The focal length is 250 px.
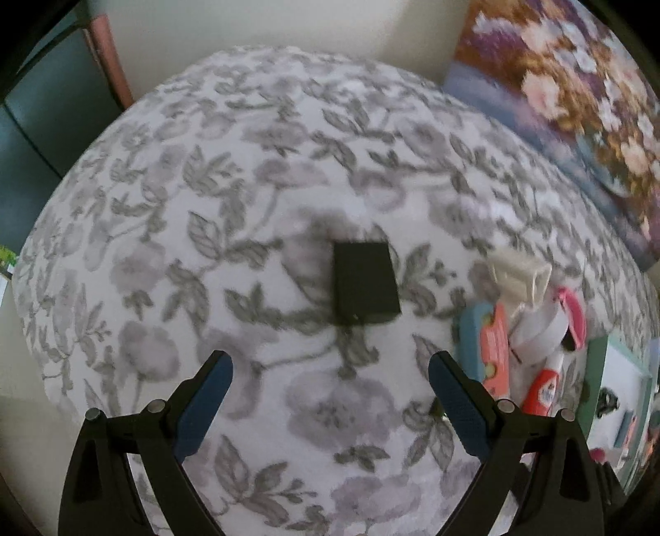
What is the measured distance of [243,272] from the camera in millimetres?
181

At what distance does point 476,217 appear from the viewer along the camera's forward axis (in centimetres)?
20.6

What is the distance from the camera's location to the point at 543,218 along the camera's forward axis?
0.702 feet

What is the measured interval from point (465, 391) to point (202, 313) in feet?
0.562

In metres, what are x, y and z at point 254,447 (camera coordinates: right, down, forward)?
(-0.051, 0.112, 0.141)

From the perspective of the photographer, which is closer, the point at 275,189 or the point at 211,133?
the point at 275,189

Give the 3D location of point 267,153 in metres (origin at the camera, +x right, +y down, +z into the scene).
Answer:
(-0.060, -0.129, 0.222)

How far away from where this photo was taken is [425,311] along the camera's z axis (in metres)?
0.177

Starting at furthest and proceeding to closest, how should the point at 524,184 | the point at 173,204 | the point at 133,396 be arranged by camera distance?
the point at 524,184
the point at 173,204
the point at 133,396

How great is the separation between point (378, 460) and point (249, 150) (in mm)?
293

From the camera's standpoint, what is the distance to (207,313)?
170mm

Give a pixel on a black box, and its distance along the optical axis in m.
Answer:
(364,283), 0.154 m

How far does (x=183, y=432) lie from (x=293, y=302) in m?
0.122

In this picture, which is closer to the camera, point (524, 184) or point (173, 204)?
point (173, 204)

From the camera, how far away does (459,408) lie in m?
0.077

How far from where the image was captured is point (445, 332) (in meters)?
0.172

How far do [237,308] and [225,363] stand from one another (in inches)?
2.90

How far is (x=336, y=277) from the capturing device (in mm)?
155
